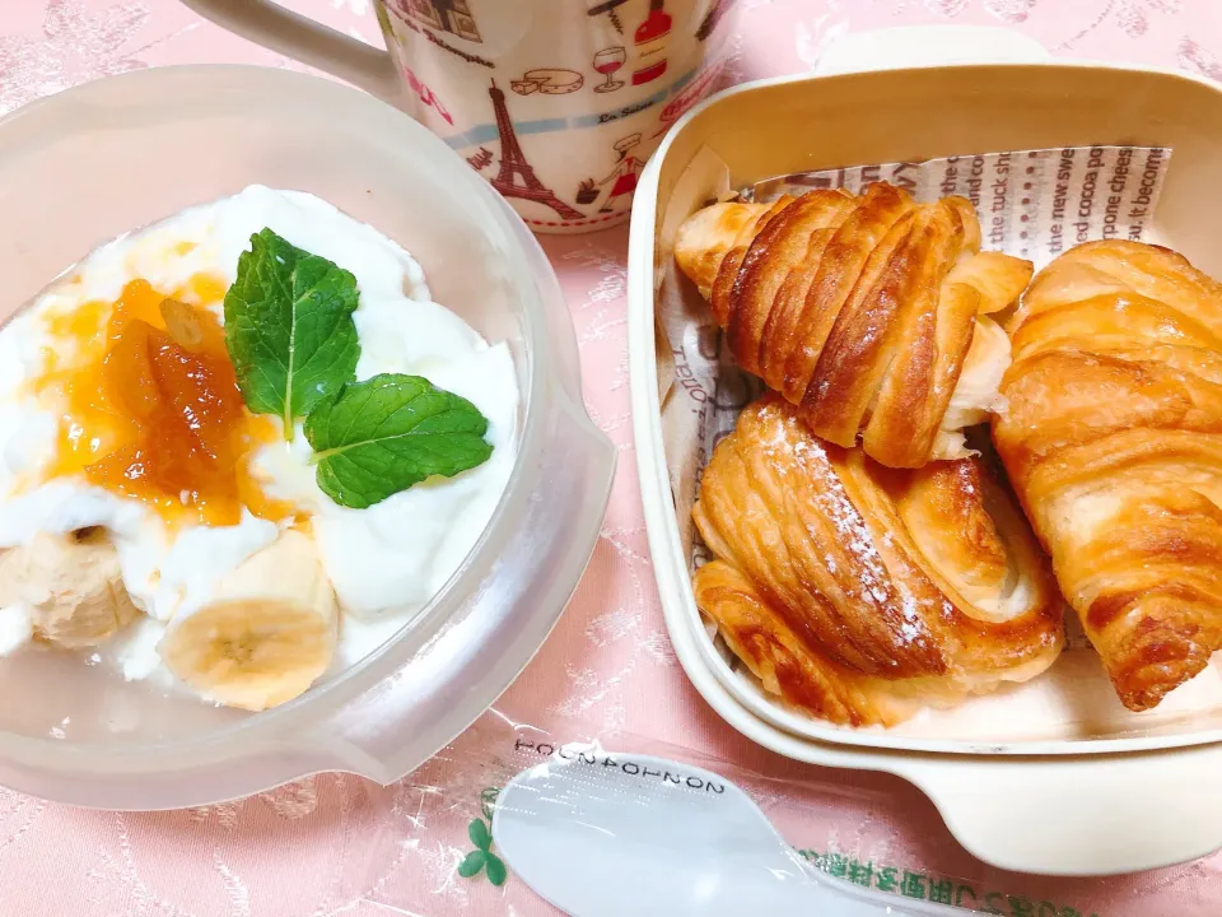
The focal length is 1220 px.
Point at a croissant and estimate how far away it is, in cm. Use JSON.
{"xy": [868, 575], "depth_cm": 24.7}
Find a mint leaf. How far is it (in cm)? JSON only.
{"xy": [289, 329], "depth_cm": 24.9}
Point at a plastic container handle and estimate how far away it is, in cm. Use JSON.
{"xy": [927, 49], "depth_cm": 28.3}
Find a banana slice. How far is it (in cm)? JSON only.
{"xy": [259, 629], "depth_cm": 23.7}
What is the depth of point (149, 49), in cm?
33.7
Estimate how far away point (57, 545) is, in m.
0.239
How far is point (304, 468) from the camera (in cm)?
24.8
